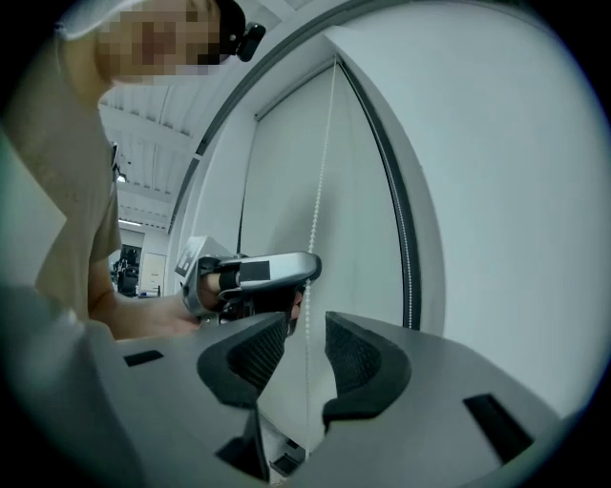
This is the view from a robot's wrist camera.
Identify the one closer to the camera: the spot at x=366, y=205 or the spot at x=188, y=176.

The spot at x=366, y=205.

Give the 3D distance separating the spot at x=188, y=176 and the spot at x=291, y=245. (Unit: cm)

Approximately 237.1 centimetres.

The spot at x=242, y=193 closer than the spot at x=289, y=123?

No.

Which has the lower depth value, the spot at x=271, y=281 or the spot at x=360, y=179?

The spot at x=271, y=281.

